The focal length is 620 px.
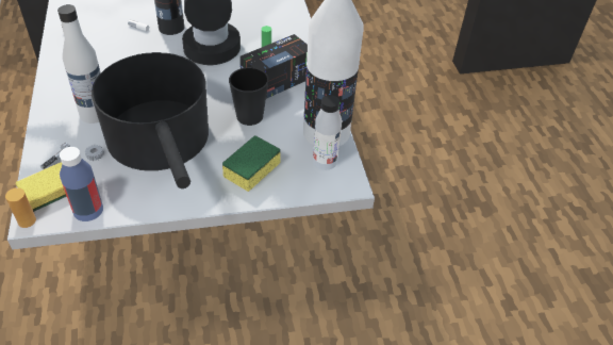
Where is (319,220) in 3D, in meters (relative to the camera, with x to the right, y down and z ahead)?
(0.043, 0.160, 2.055)

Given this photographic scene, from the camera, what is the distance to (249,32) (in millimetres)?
1397

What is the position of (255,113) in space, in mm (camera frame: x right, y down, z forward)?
(-95, -111, 1159)

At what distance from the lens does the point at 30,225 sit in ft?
3.239

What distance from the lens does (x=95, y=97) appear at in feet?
3.507

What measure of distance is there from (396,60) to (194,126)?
5.772 feet

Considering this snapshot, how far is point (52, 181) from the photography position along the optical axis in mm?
1028

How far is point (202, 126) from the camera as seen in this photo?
3.613 feet

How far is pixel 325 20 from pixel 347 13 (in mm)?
36

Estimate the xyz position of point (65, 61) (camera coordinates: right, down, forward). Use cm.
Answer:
(-42.7, -19.8, 107.2)

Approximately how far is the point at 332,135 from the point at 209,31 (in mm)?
404

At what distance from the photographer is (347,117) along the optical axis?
111.2 centimetres

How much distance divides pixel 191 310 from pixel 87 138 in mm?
811

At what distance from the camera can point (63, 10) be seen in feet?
3.349

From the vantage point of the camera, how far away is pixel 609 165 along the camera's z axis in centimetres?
229.2

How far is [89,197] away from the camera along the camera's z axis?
97.1cm

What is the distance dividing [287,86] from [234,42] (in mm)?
163
